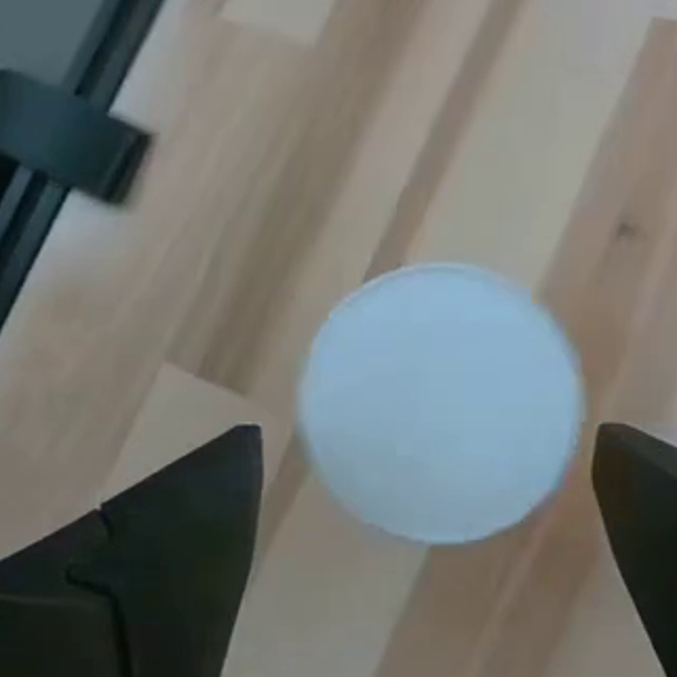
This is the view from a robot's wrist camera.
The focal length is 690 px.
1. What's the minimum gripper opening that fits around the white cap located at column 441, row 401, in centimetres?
4.7
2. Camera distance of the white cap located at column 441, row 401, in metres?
0.113
